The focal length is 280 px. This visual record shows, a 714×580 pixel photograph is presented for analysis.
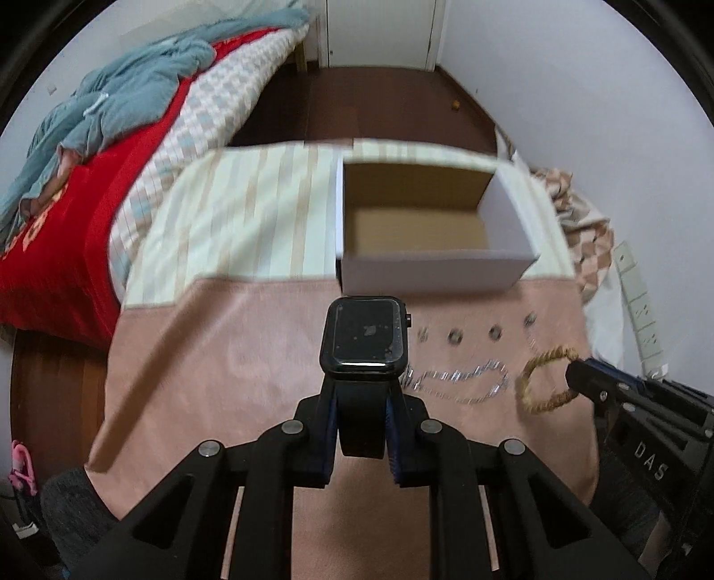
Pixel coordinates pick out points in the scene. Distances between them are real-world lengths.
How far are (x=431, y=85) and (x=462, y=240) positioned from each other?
6.253 feet

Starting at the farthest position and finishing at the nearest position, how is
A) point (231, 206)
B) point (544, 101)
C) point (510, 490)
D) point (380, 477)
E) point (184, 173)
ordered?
1. point (544, 101)
2. point (184, 173)
3. point (231, 206)
4. point (380, 477)
5. point (510, 490)

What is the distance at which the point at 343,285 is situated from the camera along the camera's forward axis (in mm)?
252

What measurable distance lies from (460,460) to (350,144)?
16.41 inches

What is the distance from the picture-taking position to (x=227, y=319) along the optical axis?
0.250 meters

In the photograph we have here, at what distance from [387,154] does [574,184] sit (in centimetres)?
86.4

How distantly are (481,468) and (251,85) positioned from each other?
33.87 inches

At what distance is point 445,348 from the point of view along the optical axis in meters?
0.248

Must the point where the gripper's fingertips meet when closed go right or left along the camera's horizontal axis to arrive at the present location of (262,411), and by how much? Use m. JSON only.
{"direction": "left", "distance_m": 0.086}

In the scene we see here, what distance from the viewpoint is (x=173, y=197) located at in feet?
1.023

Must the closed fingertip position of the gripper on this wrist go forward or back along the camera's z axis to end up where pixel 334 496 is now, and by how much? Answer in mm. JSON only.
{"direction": "forward", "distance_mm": 60}

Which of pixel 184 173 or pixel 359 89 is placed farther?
pixel 359 89

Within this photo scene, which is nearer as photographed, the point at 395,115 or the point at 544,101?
the point at 544,101

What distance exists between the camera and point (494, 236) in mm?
279

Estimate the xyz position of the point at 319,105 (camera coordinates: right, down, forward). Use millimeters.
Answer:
(-219, -1106, 1233)

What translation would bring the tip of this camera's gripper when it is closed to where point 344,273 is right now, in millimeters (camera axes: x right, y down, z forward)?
(-12, -59, 101)

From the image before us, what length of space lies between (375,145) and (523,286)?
28.7cm

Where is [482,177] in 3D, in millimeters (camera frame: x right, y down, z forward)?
(142, -144, 269)

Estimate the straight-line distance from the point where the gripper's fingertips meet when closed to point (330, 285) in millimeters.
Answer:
153

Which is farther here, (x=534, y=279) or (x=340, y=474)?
(x=534, y=279)

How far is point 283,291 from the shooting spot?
266 millimetres

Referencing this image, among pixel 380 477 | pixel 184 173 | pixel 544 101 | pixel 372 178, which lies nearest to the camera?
pixel 380 477

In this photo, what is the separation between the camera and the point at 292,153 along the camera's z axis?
349 millimetres

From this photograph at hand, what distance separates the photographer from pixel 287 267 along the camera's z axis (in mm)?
277

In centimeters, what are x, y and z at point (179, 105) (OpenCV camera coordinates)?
(-41.6, -45.6, 40.3)

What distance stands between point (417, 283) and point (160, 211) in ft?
1.192

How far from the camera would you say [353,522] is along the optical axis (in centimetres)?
18.0
